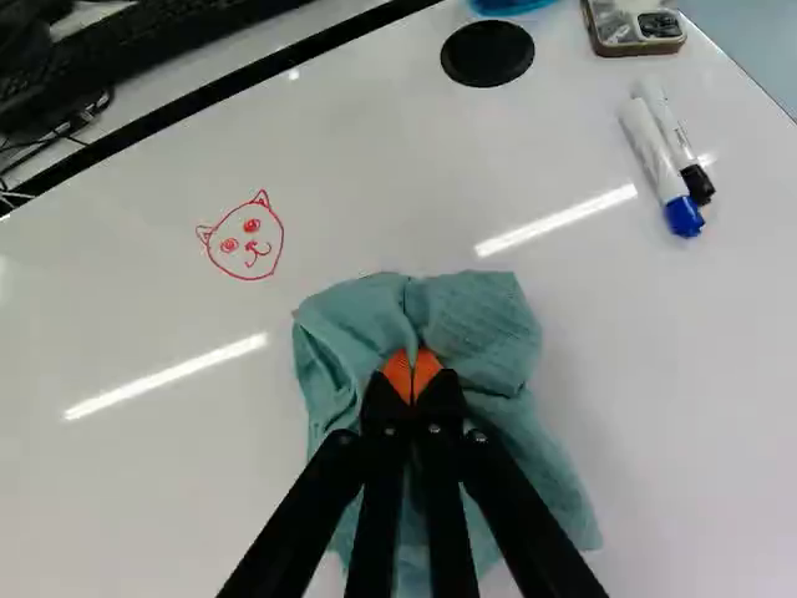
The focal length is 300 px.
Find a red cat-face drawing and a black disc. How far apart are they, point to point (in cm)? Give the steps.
Red cat-face drawing: at (245, 236), depth ≈ 27.4 cm
Black disc: at (488, 54), depth ≈ 28.8 cm
Difference in the image plane ≈ 29.3 cm
Depth difference = 28.8 - 27.4 = 1.4 cm
Distance = sqrt(difference in the image plane^2 + depth difference^2) = sqrt(29.3^2 + 1.4^2) = 29.3 cm
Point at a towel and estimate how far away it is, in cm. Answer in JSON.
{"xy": [481, 327], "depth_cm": 17.3}
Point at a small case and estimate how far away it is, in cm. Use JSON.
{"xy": [633, 26], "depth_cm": 26.2}
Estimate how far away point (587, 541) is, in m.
0.165
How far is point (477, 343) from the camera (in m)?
0.170
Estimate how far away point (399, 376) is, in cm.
15.6
